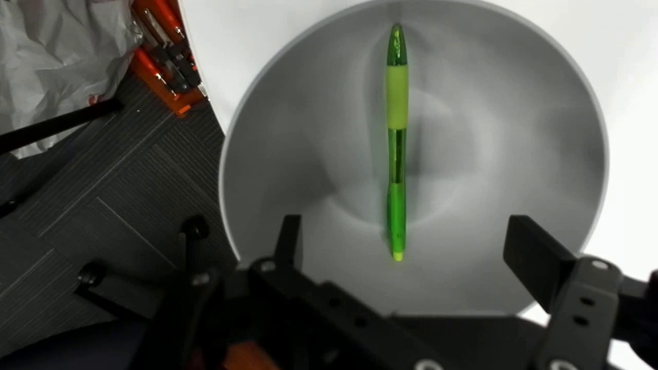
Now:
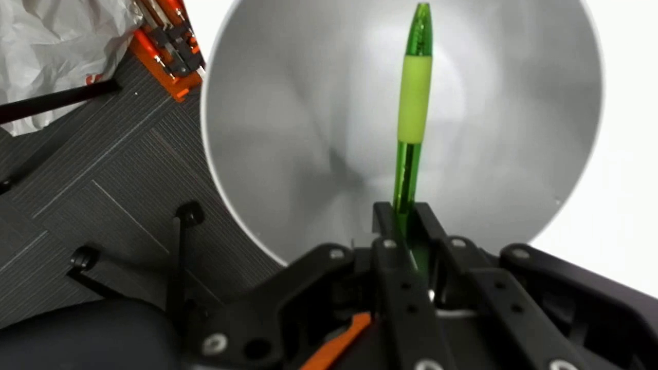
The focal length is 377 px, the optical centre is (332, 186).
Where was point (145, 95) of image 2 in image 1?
[147, 112]
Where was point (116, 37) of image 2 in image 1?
[118, 58]
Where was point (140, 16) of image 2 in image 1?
[140, 35]
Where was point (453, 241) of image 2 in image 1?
on the gripper
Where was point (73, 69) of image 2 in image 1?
[76, 91]
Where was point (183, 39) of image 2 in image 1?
[184, 56]
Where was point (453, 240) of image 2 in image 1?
on the gripper
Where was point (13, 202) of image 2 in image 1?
[19, 222]
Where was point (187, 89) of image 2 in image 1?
[189, 105]
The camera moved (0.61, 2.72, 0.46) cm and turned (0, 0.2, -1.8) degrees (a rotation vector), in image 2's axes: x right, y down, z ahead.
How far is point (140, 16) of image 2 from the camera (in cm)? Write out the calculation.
Same point in image 1: (140, 35)
Lens distortion: small
Corrected for the turn = (140, 35) rotated by (0, -0.2, 1.8) degrees = (143, 29)
Disparity in y = 29 - 16 = 13 px
Pixels from centre = 29 - 186 = -157 px
Depth = (focal length × move down - pixels from centre × move ahead) / disparity = (377 × 2.72 - (-157) × 0.46) / 13 = (1025.44 - (-72.22)) / 13 = 1097.66 / 13 = 84.4 cm
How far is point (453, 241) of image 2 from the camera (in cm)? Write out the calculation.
Same point in image 1: it moves with the camera, so can't triangulate
Depth by eye ≈ 12.9 cm
